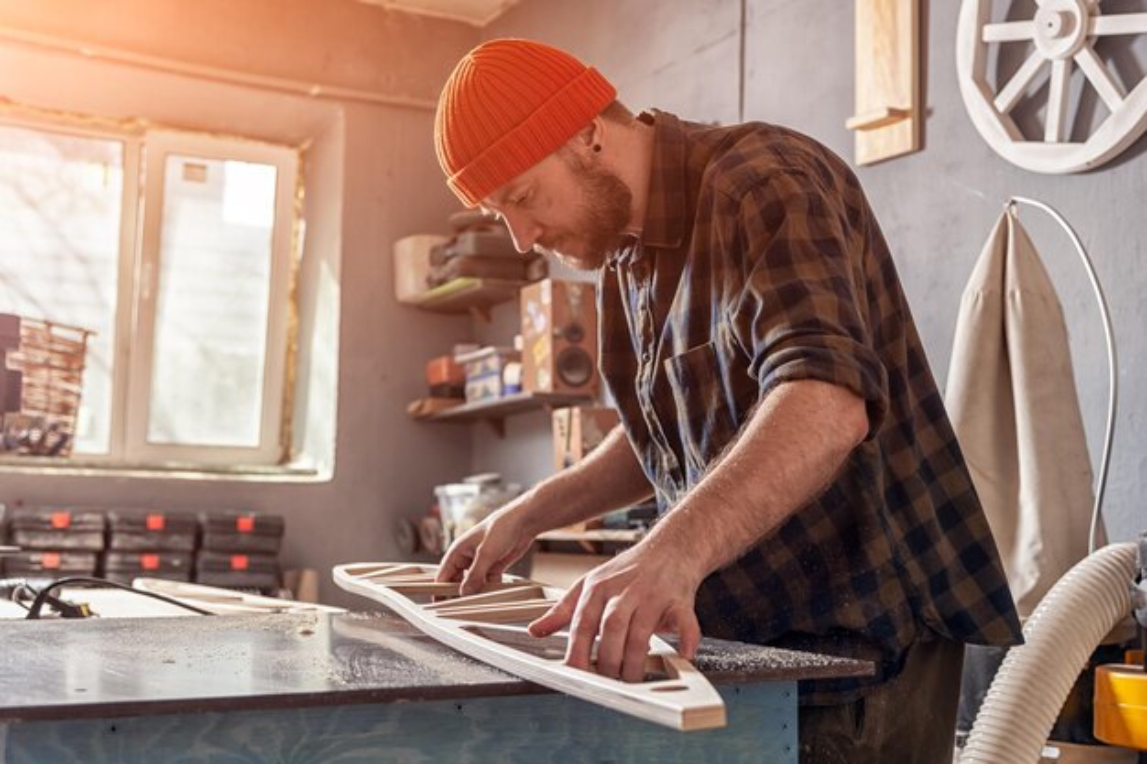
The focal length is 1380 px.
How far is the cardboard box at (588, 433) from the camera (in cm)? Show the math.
Edges: (551, 423), (618, 423)
Real size ≈ 21.3 cm
Size in pixels = 618 − 551 = 67 px
Distance = focal length × real size ÷ size in pixels = 1380 × 21.3 ÷ 67 = 438.7 cm
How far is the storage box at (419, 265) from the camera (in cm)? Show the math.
Edges: (416, 234), (416, 301)
Real size ≈ 26.9 cm
Size in pixels = 301 − 234 = 67 px
Distance = focal length × real size ÷ size in pixels = 1380 × 26.9 ÷ 67 = 554.1 cm
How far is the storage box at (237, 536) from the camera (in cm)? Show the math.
Edges: (200, 529), (284, 532)
Real size ≈ 30.7 cm
Size in pixels = √((284 − 200)² + (532 − 529)²) = 84 px
Distance = focal length × real size ÷ size in pixels = 1380 × 30.7 ÷ 84 = 504.4 cm
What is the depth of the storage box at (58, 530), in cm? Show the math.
Edges: (11, 528), (105, 531)
Real size ≈ 32.7 cm
Size in pixels = √((105 − 11)² + (531 − 528)²) = 94 px
Distance = focal length × real size ÷ size in pixels = 1380 × 32.7 ÷ 94 = 480.1 cm
